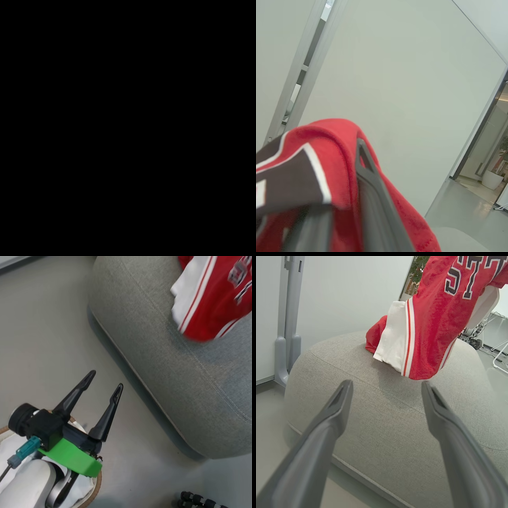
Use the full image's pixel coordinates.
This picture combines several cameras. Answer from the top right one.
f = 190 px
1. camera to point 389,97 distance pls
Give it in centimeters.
About 80.2 centimeters.
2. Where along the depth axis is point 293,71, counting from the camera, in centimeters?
55.8 centimeters.
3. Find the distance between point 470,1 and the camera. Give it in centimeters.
89.2 centimeters, roughly.
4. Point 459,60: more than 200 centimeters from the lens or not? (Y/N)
N
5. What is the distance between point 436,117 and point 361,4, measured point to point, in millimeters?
Close to 617 millimeters.
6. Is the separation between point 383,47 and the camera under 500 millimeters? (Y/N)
N
